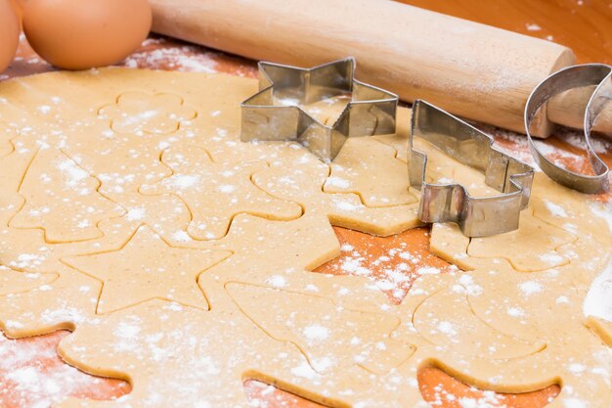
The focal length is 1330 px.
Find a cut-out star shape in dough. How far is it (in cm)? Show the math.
Position in the image: (147, 271)
Opposite edges: (66, 263), (227, 255)
Apparent size = √((227 − 66)² + (263 − 255)²) = 161 px
Actual size ≈ 5.8 cm
Distance = focal length × actual size / apparent size = 1330 × 5.8 / 161 = 47.9 cm
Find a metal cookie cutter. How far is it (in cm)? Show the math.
Position in the image: (309, 89)
Opposite edges: (240, 105), (395, 107)
Apparent size = √((395 − 240)² + (107 − 105)²) = 155 px
Actual size ≈ 6.7 cm
Distance = focal length × actual size / apparent size = 1330 × 6.7 / 155 = 57.5 cm
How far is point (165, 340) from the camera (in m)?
0.46
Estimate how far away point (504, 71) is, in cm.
58.7
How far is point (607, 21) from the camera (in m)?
0.68
